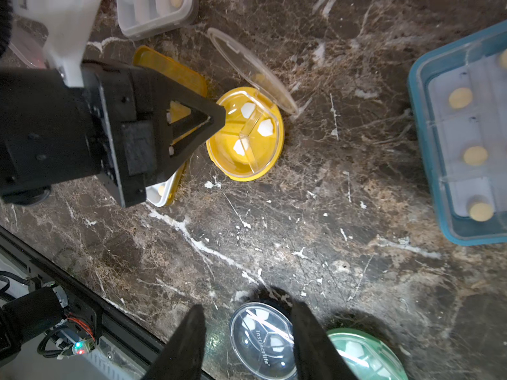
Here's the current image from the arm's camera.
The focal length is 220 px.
my fingertips and the blue pillbox, less than 40 centimeters apart?
a. Yes
b. No
a.
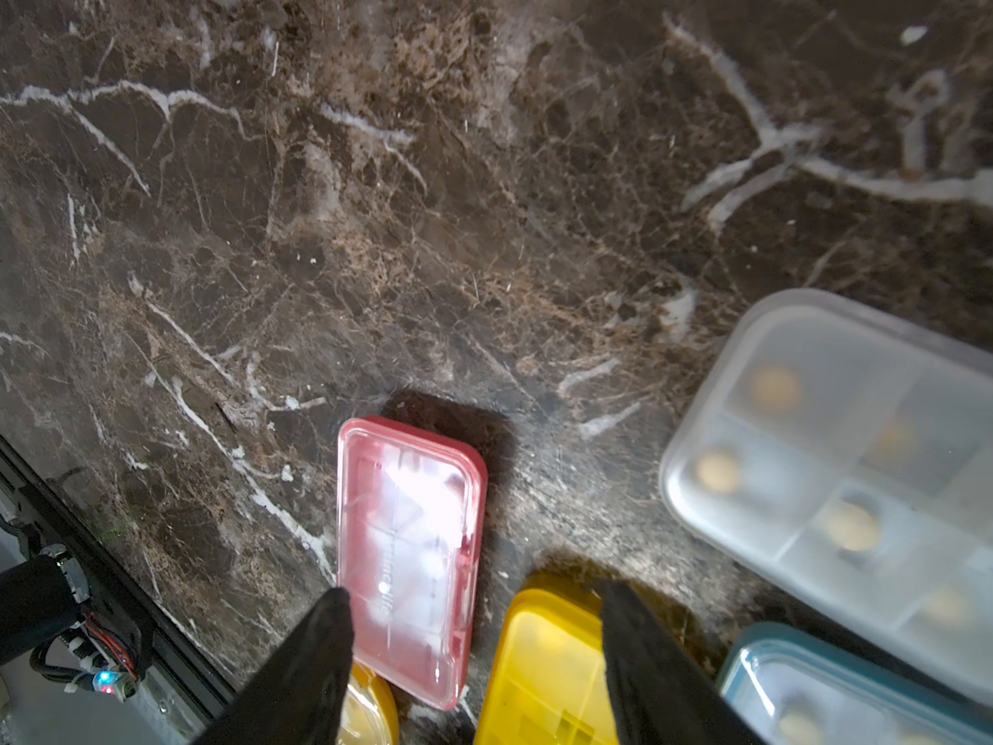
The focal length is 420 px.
my fingertips and the red pillbox located at (409, 554), less than 13 centimeters apart?
a. No
b. Yes
b.
